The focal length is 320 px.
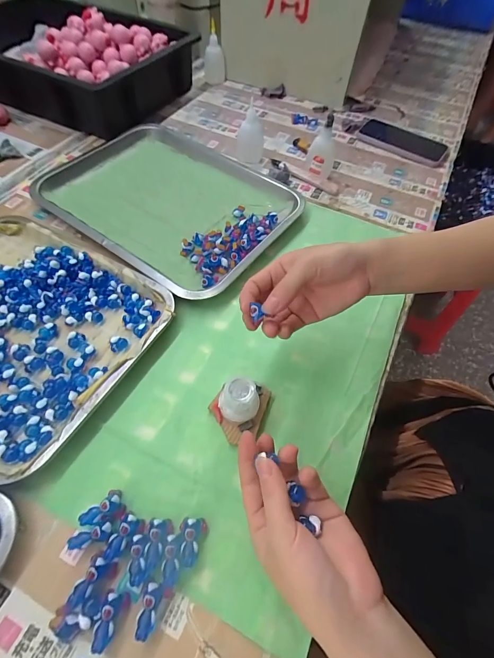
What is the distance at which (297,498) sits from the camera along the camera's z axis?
231mm

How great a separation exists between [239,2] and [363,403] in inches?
36.85

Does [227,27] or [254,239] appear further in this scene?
[227,27]

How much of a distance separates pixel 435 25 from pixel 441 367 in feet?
3.676

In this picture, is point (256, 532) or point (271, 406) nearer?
point (256, 532)

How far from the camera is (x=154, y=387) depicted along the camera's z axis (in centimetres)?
33.3

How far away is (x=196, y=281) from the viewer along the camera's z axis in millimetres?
410

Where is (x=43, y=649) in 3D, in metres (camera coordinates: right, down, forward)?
(-0.143, 0.224, 0.224)

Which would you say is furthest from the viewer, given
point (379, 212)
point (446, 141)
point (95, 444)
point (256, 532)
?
point (446, 141)

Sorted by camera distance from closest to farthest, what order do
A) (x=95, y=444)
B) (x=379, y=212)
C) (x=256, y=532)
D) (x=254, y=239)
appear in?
1. (x=256, y=532)
2. (x=95, y=444)
3. (x=254, y=239)
4. (x=379, y=212)

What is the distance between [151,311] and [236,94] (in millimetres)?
632

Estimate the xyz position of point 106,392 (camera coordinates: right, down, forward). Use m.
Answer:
(-0.136, 0.061, 0.309)

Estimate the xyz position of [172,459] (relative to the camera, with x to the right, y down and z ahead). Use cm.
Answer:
(-6.8, 12.0, 29.4)

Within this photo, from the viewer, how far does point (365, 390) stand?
0.340 meters

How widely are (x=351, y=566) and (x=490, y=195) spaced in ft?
3.286

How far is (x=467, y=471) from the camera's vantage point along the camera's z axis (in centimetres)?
30.4

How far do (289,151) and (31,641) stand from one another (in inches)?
27.89

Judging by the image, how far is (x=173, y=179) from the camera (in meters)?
0.527

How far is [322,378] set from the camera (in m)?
0.342

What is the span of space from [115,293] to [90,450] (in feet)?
0.588

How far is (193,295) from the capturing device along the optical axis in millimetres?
378

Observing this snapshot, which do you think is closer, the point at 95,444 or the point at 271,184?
the point at 95,444

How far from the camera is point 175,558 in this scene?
0.803ft
